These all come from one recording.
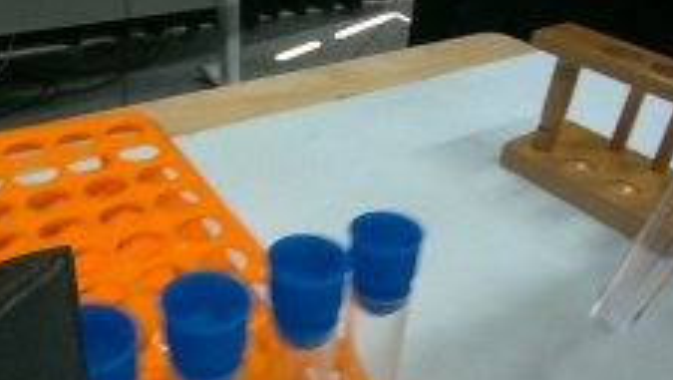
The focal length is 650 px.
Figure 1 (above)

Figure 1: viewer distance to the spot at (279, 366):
5.4 inches.
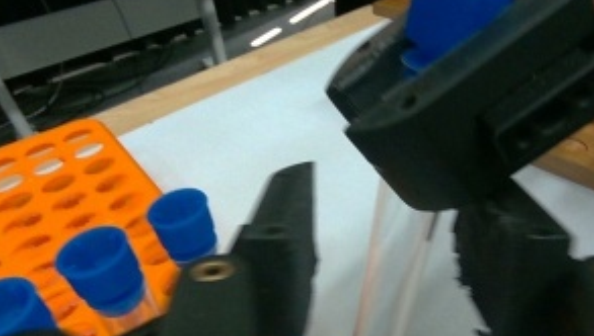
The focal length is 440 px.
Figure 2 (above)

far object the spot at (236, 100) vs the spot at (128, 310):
The spot at (236, 100).
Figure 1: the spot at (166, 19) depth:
88.9 inches.
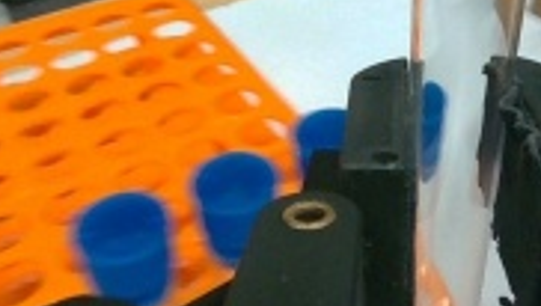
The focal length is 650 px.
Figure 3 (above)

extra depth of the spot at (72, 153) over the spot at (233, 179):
4.8 inches.
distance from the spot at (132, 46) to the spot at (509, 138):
9.9 inches.
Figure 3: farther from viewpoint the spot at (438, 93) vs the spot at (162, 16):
The spot at (162, 16).
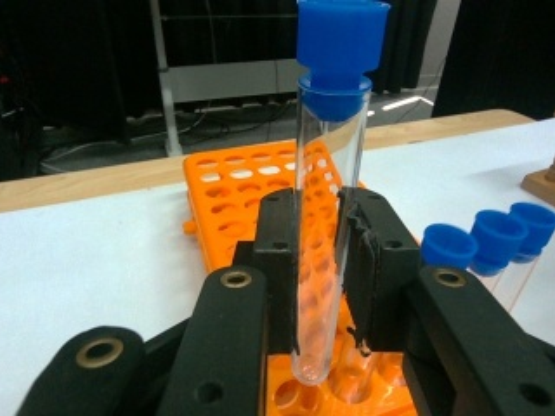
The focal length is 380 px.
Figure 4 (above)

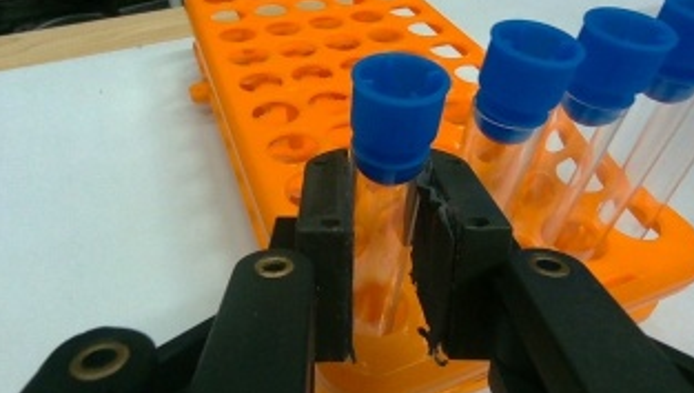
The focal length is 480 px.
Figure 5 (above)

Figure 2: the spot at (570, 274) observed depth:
2.6 inches.
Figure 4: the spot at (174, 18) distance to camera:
60.8 inches.
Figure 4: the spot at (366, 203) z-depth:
3.5 inches.
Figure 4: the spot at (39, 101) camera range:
67.6 inches.
